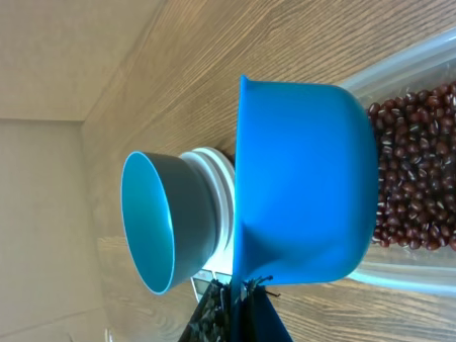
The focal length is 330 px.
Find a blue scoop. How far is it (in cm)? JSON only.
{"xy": [305, 150], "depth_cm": 9.6}
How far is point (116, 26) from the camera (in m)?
0.572
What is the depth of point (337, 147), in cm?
9.7
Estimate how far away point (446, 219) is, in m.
0.185
